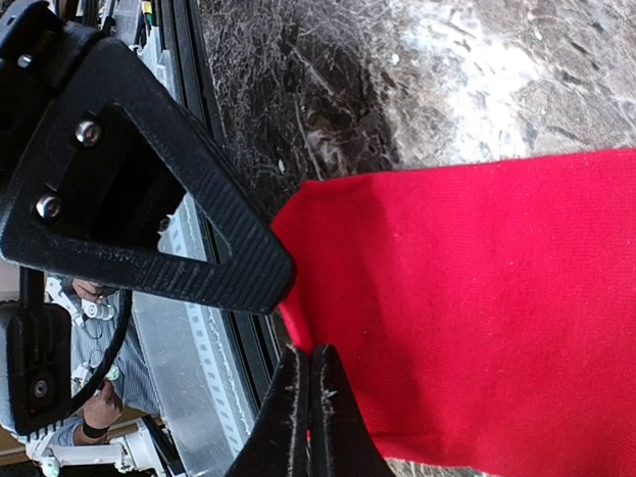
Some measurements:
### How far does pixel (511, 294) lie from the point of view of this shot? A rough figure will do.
about 7 cm

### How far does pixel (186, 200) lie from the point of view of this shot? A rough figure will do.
about 22 cm

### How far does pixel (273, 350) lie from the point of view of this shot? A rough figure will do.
about 16 cm

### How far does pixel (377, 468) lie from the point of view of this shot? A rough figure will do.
about 4 cm

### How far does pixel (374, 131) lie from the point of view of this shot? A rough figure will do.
about 10 cm

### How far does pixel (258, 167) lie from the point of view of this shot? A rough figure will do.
about 15 cm

